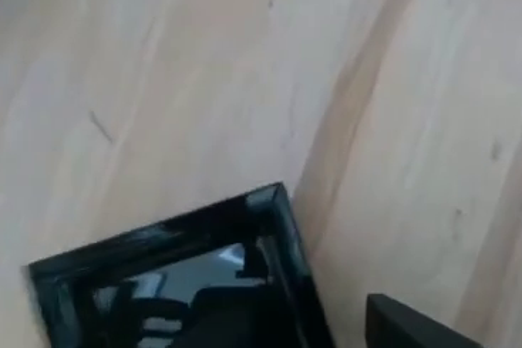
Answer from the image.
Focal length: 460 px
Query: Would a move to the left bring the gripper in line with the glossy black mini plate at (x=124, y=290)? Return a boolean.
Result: True
